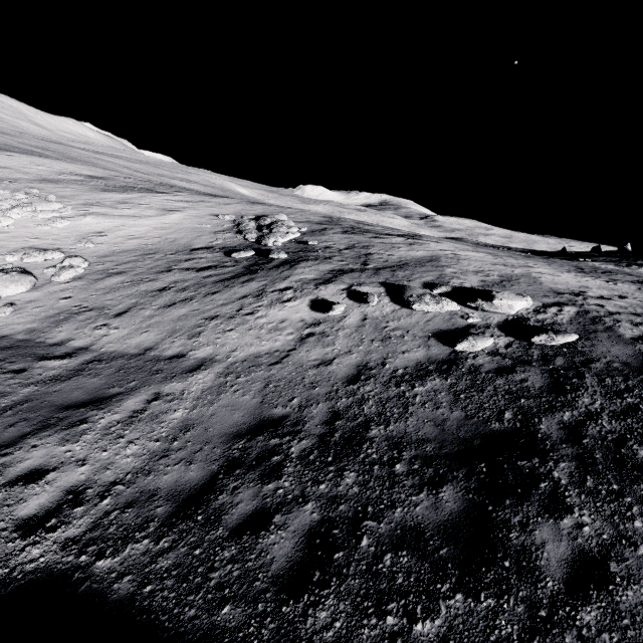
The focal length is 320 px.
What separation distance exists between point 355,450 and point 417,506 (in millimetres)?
1391

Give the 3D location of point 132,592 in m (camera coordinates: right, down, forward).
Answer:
(-2.46, 3.51, 4.17)

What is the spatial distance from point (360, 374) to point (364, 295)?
3.99 metres

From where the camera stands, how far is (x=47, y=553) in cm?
468

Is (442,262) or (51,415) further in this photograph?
(442,262)

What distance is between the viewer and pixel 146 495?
5.41 m

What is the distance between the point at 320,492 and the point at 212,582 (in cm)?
183

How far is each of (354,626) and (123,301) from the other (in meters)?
12.3

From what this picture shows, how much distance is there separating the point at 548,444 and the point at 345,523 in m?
3.74

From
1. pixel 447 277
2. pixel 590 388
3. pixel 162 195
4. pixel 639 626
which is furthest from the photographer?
pixel 162 195

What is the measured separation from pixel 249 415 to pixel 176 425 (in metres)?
1.56

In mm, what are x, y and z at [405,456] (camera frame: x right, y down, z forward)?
(1460, 2351, 5594)

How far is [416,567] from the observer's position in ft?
13.4

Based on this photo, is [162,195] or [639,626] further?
[162,195]

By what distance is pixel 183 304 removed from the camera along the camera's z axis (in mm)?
11672

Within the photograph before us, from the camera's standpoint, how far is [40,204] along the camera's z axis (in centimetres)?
1988

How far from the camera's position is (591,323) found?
9367mm

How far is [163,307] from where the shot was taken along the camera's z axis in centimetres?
1167

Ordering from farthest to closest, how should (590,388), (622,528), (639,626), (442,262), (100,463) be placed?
(442,262)
(590,388)
(100,463)
(622,528)
(639,626)

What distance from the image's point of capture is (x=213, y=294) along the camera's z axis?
12.0 m

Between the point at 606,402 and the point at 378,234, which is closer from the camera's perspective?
the point at 606,402

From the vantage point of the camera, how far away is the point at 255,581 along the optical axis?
163 inches

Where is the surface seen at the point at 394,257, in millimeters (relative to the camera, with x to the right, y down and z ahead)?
(3450, -3022, 15227)
